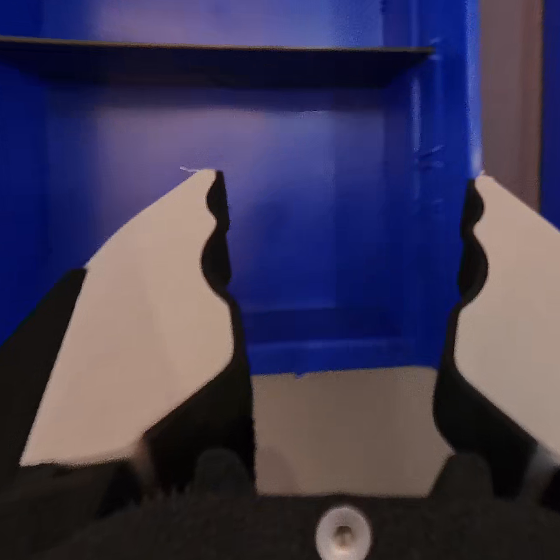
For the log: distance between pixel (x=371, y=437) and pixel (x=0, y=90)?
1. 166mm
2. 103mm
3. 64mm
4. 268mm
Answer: 4
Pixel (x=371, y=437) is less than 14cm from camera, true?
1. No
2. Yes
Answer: 1
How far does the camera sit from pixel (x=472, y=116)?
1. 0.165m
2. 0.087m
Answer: 1
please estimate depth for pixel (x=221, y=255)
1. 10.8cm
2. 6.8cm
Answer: 1
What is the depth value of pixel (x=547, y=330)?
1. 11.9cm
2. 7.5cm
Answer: 2
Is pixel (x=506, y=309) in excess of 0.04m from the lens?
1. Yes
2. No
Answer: 1
